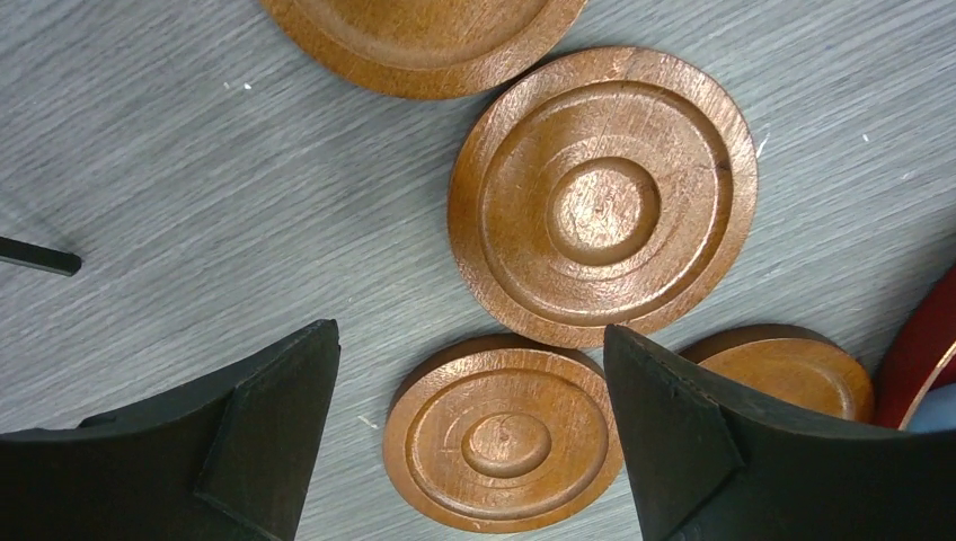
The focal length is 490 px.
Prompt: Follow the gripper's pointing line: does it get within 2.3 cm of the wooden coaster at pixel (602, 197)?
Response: No

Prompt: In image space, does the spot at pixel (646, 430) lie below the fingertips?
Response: Yes

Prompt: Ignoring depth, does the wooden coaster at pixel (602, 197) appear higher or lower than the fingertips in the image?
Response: Higher

